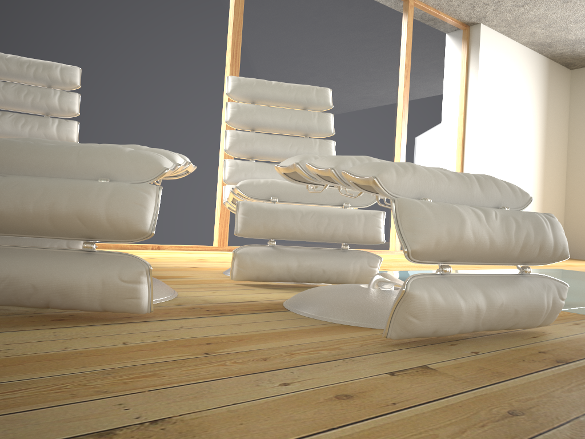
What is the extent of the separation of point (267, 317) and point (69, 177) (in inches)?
22.6

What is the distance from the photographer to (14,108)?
2419 millimetres

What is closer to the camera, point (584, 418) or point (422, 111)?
point (584, 418)

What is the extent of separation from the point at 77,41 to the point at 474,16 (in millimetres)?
3934

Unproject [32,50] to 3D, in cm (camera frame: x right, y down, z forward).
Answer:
(-146, -87, 285)

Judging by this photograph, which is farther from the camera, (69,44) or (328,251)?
(69,44)

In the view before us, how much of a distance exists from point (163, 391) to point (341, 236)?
1.22 metres

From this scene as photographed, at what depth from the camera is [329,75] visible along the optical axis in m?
4.22

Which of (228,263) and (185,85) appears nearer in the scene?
(228,263)

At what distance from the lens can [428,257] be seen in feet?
3.40

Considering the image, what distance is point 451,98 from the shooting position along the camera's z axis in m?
5.27

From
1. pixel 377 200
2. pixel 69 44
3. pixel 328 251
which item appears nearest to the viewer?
pixel 377 200

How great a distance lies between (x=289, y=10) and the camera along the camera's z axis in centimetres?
396

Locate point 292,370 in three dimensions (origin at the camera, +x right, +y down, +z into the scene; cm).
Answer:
(0, 27, 81)

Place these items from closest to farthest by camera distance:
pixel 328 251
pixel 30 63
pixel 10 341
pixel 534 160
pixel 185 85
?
pixel 10 341 < pixel 328 251 < pixel 30 63 < pixel 185 85 < pixel 534 160

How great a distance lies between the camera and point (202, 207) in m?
3.51

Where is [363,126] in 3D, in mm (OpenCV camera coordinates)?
(629, -692, 4477)

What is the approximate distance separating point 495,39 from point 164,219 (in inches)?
164

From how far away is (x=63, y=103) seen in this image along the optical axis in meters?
2.48

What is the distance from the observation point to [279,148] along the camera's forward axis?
2.48 m

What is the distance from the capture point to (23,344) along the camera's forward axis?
0.86 meters

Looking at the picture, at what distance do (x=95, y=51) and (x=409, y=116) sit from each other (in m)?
2.93

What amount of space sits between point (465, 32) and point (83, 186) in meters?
5.22
